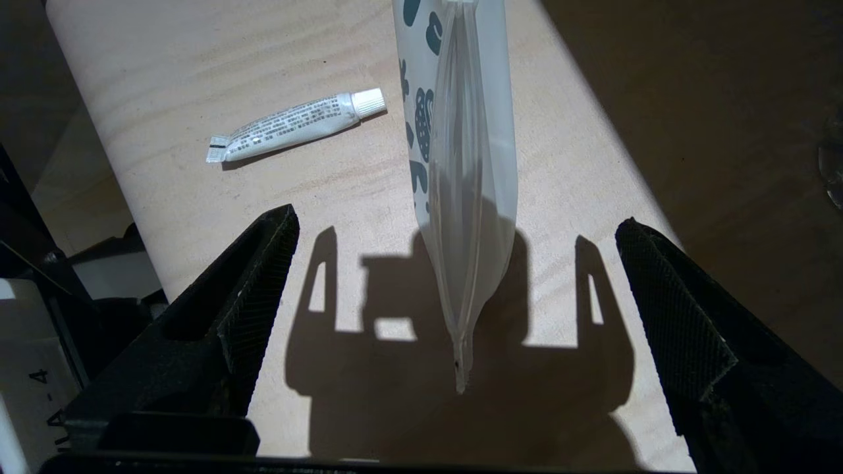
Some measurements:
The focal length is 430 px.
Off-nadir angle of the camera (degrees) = 7 deg
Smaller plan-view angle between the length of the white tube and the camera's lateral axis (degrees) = 15 deg
